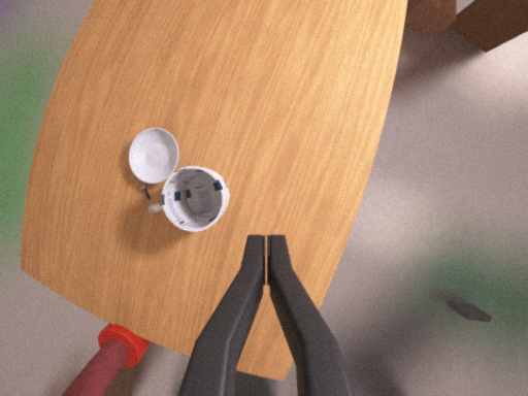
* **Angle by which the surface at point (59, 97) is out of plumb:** 90 deg
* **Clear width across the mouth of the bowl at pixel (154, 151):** 78 mm
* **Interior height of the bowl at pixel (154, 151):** 17 mm
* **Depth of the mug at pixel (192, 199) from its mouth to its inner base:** 82 mm
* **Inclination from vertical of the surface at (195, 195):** 90 deg
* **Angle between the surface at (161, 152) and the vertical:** 90 deg
